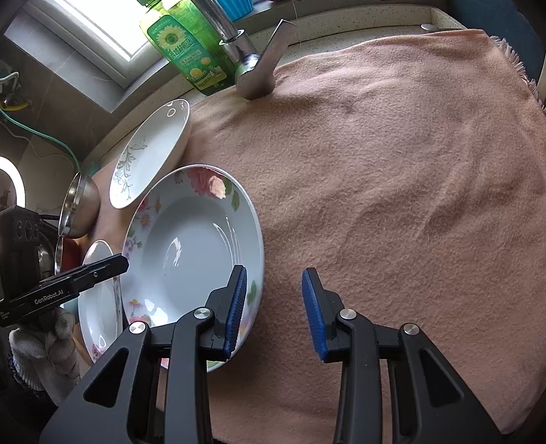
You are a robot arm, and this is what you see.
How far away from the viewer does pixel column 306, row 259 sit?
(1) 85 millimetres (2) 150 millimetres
2

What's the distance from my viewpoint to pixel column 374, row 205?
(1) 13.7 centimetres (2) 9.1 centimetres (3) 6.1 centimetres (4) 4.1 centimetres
1

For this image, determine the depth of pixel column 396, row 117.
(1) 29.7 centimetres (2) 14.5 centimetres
2

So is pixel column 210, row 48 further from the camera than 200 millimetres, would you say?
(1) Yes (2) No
1

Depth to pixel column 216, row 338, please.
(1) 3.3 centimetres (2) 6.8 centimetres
2

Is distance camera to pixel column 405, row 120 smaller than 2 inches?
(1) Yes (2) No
2

